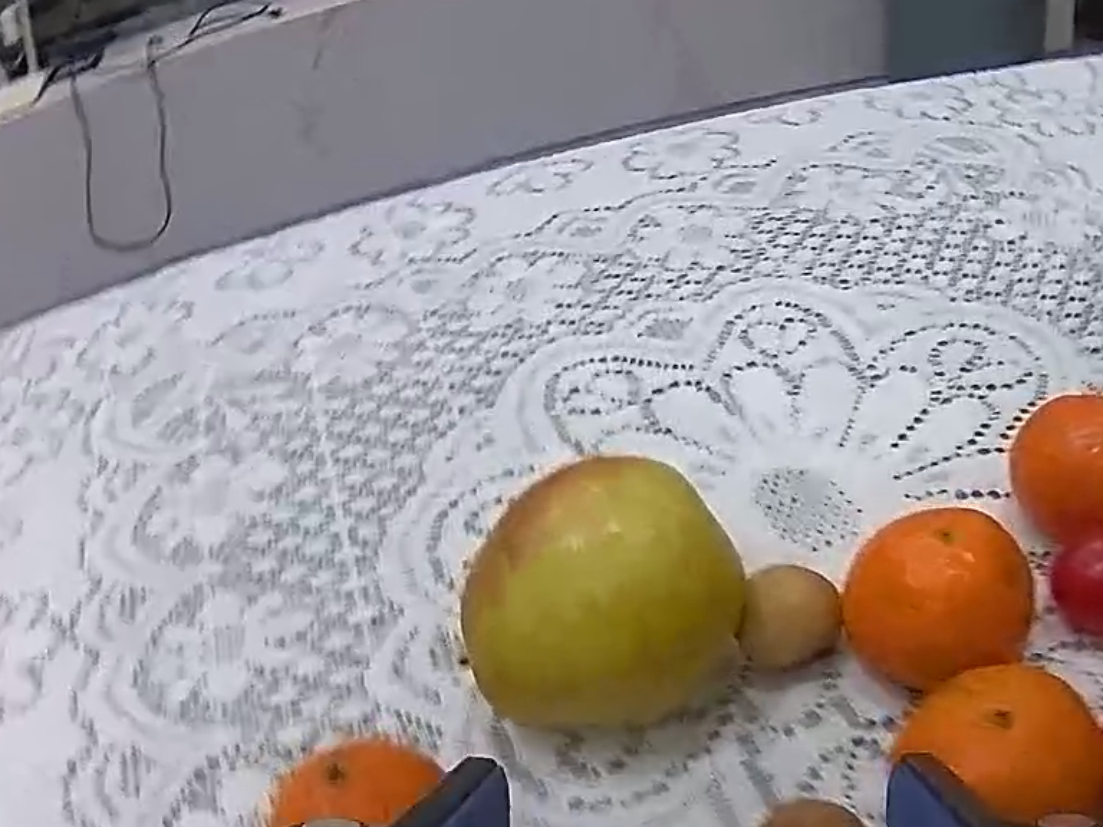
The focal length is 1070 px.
With the gripper opened to 9.4 cm, will the fruit located at column 606, row 585 fit between the fingers? Reply YES or NO.
=> YES
camera to the orange located at column 942, row 585 distance pls
In cm, please. Digits only.
=> 23.9
Estimate, in the real 3D scene, the distance from the orange located at column 942, row 585 to the fruit located at column 606, row 585. In cm, please. Digits only.
=> 7.6
